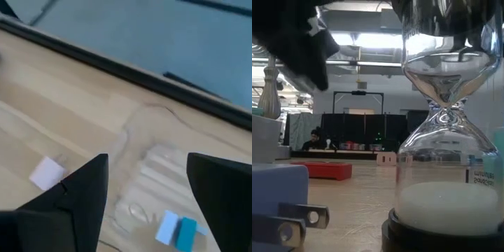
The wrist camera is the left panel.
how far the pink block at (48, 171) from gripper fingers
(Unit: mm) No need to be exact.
278
